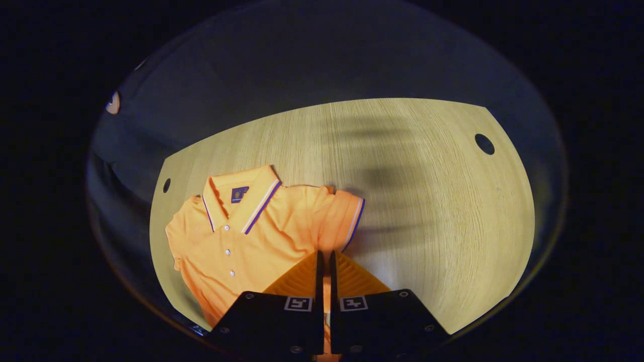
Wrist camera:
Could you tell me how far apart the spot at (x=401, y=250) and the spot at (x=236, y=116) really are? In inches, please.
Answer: Best guess: 16.5 in.
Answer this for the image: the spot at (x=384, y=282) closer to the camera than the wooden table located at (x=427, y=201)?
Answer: Yes
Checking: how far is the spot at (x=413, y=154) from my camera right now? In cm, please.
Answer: 21.7 cm.
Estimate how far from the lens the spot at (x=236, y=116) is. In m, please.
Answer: 0.296 m from the camera.
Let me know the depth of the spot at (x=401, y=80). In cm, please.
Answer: Roughly 20.7 cm.
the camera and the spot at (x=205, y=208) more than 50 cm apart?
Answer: No
